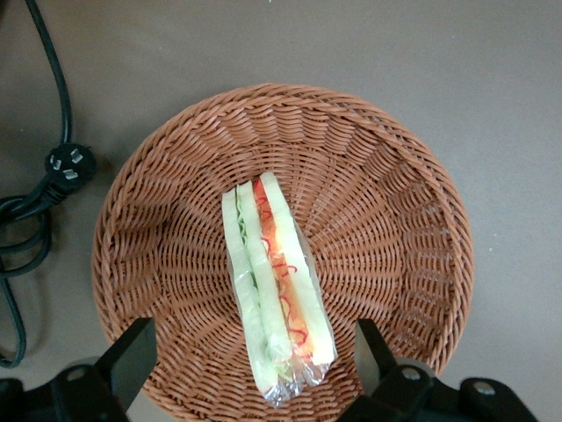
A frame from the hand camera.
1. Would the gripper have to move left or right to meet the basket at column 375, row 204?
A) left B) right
B)
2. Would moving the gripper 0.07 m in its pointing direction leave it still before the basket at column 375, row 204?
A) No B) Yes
B)
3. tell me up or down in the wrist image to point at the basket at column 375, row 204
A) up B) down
A)
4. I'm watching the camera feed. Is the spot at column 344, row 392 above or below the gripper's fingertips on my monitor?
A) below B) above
A)
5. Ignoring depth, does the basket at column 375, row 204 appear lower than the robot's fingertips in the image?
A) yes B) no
B)
